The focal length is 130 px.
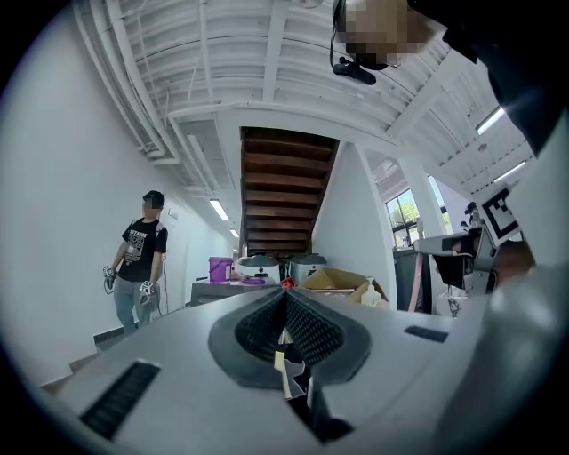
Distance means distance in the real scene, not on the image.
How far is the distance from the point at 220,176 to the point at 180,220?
1172mm

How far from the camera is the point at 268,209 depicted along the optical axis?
216.7 cm

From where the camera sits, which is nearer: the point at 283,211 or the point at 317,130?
the point at 317,130

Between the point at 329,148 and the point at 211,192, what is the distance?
6.998 ft

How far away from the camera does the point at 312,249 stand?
277.2cm

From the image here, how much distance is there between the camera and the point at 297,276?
1.652 m

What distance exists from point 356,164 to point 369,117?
69.5 centimetres

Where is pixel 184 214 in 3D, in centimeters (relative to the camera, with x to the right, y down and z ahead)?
(-201.0, -21.3, 232.4)

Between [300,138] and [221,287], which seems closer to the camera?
[221,287]

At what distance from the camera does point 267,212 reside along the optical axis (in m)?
2.146

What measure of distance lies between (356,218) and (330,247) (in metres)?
0.735

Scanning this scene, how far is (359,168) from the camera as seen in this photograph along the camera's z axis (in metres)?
1.386

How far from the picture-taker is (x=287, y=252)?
8.791 ft

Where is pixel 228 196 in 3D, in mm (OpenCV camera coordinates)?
(-1275, -640, 2854)

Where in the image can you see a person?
(138, 258)

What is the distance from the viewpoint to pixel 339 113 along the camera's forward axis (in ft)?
4.104

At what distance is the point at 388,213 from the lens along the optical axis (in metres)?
4.590

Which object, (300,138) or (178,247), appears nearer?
(300,138)
